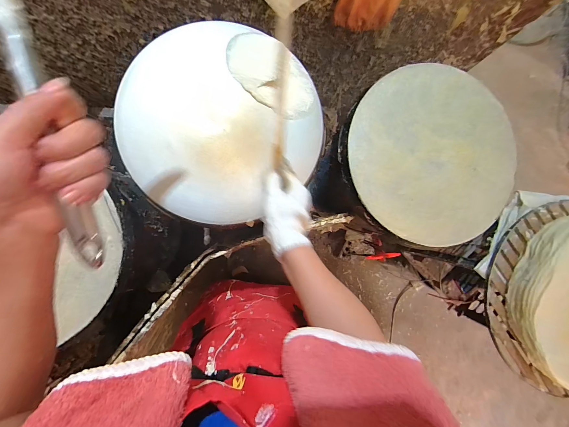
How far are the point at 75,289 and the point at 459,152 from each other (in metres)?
0.798

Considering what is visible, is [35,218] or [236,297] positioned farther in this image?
[236,297]

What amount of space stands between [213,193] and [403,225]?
1.265 feet

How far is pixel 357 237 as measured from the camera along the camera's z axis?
0.847m

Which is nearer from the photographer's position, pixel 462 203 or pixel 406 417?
pixel 406 417

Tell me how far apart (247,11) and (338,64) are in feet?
1.039

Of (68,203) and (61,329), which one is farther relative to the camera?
(61,329)

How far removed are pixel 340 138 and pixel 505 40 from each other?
1.989ft

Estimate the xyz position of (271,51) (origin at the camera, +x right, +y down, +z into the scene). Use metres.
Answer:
(-0.025, -0.301, 0.468)

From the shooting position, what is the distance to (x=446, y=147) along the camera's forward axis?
54.7 centimetres

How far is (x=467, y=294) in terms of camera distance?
1056mm

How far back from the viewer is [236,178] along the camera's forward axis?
47.8 cm

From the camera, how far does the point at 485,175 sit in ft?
1.778

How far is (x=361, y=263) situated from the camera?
1433 millimetres

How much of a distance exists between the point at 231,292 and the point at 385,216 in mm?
493

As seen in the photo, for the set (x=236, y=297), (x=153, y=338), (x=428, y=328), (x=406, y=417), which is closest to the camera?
(x=406, y=417)

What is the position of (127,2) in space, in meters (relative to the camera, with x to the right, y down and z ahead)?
(-0.360, -0.484, 0.580)

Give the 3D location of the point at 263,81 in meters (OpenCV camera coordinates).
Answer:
(-0.039, -0.243, 0.467)

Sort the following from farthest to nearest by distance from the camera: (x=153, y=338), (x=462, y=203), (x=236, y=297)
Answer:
(x=153, y=338), (x=236, y=297), (x=462, y=203)

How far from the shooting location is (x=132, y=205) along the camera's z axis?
56.7 centimetres

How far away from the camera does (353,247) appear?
1.353m

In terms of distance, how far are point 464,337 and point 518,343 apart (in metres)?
1.247

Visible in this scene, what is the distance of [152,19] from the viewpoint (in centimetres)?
63.9
